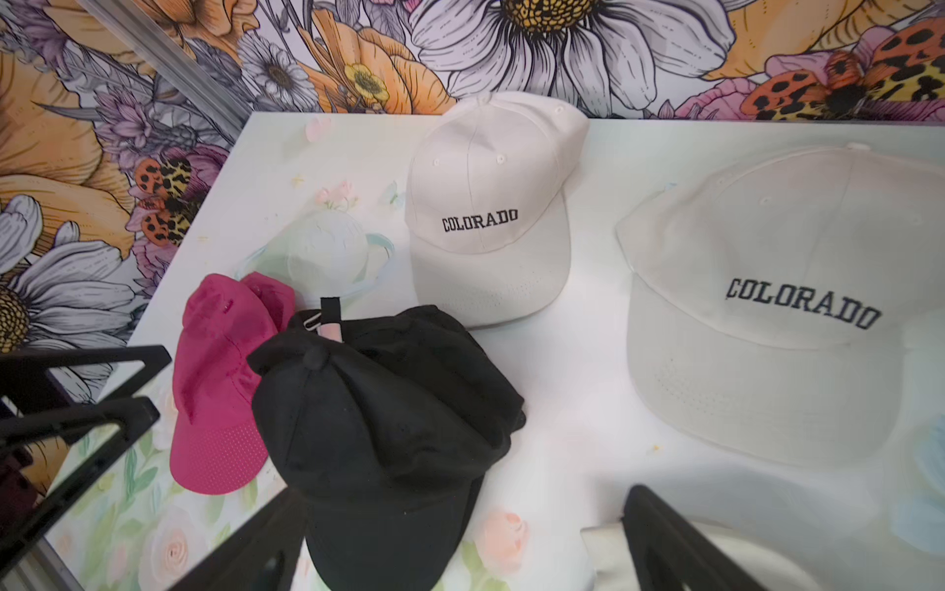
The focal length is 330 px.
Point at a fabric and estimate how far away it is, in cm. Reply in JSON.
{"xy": [493, 163], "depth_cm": 29.4}
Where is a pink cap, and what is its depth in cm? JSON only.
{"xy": [234, 312], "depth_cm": 37.0}
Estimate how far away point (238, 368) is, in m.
0.361
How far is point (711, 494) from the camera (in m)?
0.251
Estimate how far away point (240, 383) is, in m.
0.356
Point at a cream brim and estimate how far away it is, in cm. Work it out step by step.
Position in the image: (490, 288)
Edges: (415, 290), (570, 247)
Size in pixels = √((570 - 415)² + (290 - 247)²) = 161 px
Physical size ≈ 17.8 cm
Depth = focal length · physical size / size in pixels = 330 · 17.8 / 161 = 36.5 cm
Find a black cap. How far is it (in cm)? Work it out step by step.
Position in the image: (389, 413)
Edges: (275, 466), (510, 438)
Size in pixels = √((510 - 275)² + (466 - 438)²) = 237 px
Physical size ≈ 15.9 cm
Depth = focal length · physical size / size in pixels = 330 · 15.9 / 237 = 22.1 cm
